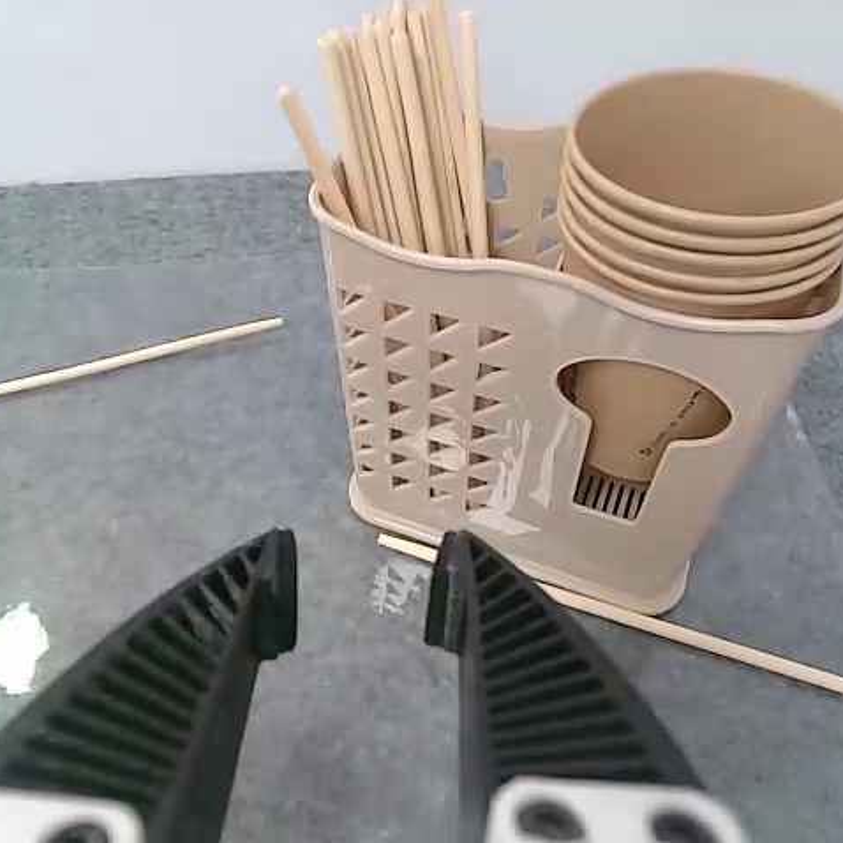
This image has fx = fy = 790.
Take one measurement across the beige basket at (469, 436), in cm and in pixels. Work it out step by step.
Physical span ≈ 13.6 cm
Edge pixels: (327, 269), (757, 444)
Apparent span = sqrt((757 - 327)^2 + (444 - 269)^2) = 464 px
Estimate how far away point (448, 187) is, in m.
0.265
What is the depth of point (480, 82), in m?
0.478
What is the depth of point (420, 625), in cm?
31.4
